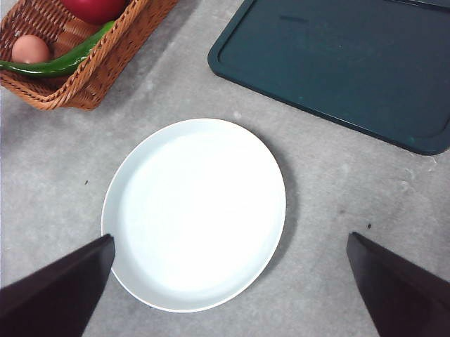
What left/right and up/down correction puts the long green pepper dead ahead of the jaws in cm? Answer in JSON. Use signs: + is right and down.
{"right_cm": -21.4, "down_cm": -4.9}
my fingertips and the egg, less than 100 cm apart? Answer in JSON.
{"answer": true}
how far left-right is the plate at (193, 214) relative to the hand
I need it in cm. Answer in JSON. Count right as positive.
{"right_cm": -3.7}
